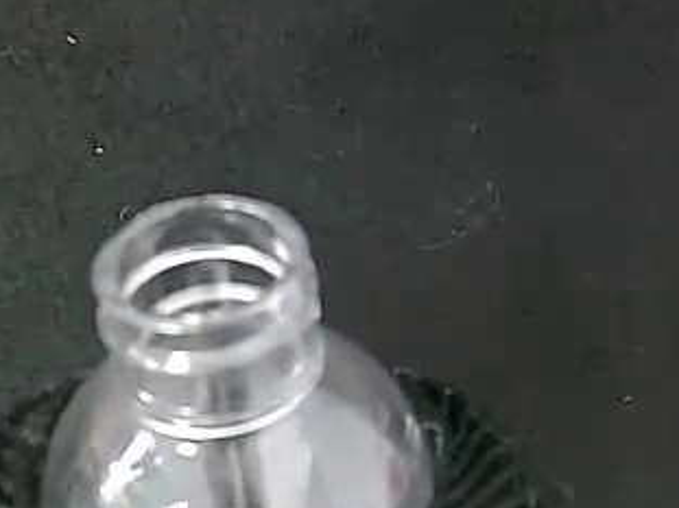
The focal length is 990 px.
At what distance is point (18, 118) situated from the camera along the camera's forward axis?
0.581 feet

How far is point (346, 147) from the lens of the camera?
18.6 centimetres

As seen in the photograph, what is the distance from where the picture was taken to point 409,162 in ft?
0.617

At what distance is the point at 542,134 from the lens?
0.190 meters

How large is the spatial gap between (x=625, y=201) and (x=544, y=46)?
3.4 cm

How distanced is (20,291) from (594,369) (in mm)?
115

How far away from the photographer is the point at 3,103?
0.176 metres

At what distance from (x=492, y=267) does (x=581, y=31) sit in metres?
0.047

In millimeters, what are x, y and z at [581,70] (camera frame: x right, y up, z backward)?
(45, 34, -187)

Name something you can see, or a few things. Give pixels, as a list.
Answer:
- uncapped clear bottle (219, 467)

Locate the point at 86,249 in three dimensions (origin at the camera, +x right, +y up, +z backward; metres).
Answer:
(-0.048, 0.001, -0.185)

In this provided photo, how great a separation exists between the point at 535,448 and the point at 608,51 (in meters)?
0.081

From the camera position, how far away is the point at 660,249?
7.83 inches

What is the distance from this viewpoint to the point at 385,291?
0.195 m

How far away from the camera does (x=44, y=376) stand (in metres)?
0.191
